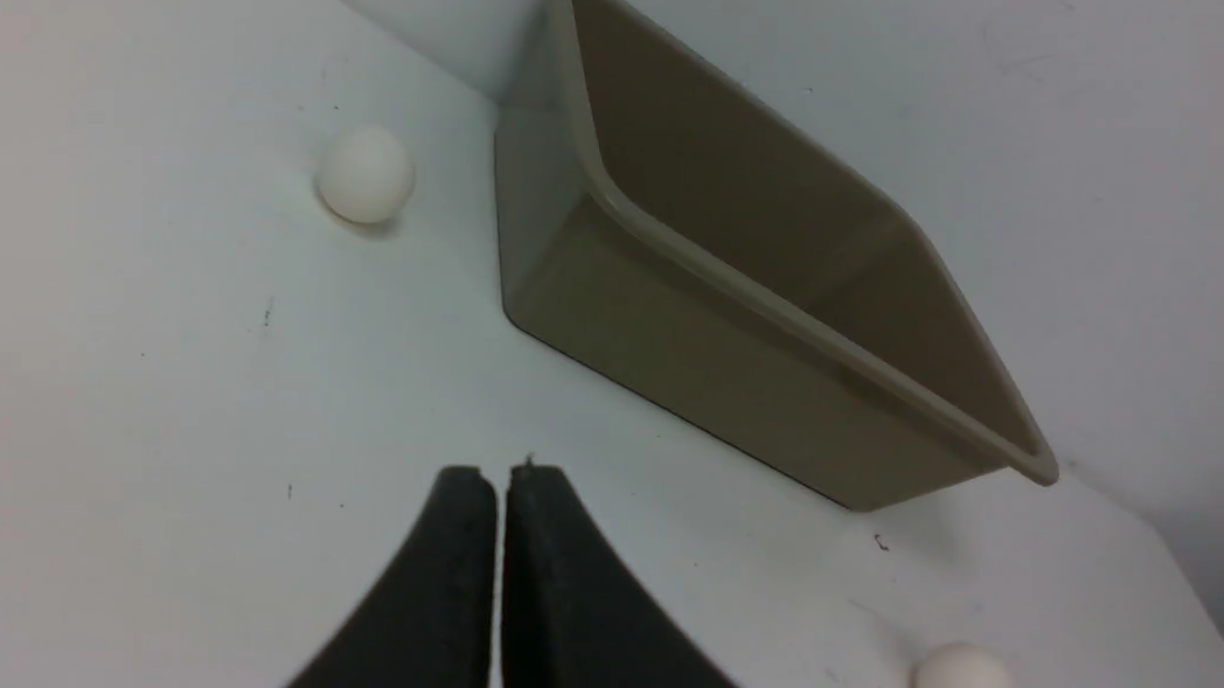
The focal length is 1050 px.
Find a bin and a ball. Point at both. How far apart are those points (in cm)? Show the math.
Bin: at (715, 265), depth ≈ 40.4 cm
Ball: at (367, 169), depth ≈ 42.3 cm
Gap across the image ≈ 14.1 cm
Depth gap = 42.3 - 40.4 = 1.9 cm
Distance = √(gap across the image² + depth gap²) = √(14.1² + 1.9²) = 14.2 cm
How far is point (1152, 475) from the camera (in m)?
0.867
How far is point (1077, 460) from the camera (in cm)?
85.2
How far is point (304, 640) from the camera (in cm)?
29.2
